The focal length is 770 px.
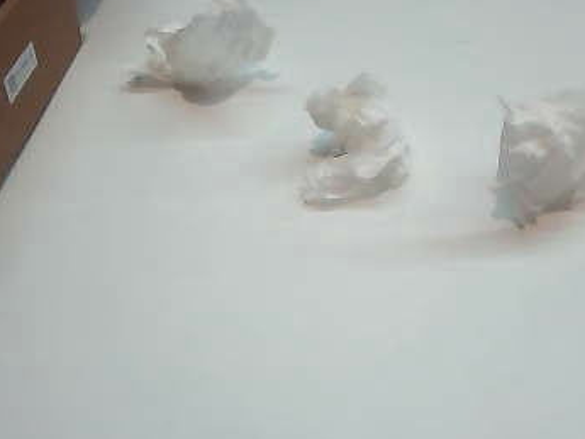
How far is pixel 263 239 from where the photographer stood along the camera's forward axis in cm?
32.4

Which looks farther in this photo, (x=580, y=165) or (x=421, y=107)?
(x=421, y=107)

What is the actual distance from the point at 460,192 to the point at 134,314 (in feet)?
0.488

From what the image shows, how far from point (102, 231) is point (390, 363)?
0.140m

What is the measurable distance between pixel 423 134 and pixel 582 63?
11.6 centimetres

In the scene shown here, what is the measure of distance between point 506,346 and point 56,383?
0.156m

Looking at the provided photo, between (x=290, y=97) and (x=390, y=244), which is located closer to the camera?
(x=390, y=244)

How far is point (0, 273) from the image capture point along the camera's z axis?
319 millimetres

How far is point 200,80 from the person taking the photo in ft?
1.371

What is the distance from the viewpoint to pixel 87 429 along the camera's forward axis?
0.842ft

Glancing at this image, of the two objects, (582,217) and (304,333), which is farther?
(582,217)

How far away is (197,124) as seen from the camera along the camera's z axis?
1.306ft

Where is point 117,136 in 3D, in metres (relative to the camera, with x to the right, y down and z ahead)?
(-0.088, -0.042, 0.393)

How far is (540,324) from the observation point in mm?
277

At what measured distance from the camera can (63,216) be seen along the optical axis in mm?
345

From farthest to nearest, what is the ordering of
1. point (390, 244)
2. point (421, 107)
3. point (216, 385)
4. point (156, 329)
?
point (421, 107)
point (390, 244)
point (156, 329)
point (216, 385)

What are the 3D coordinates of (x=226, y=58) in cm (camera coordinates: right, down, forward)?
(-3.5, -8.6, 40.9)

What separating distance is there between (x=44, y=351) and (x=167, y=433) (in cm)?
6.1

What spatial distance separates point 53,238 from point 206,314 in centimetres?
8.5

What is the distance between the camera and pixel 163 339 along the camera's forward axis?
11.19 inches

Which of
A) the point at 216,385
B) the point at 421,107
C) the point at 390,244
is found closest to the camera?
the point at 216,385

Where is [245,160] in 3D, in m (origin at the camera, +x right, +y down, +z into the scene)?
(-0.023, -0.028, 0.369)

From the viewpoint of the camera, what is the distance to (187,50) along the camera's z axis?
15.81 inches
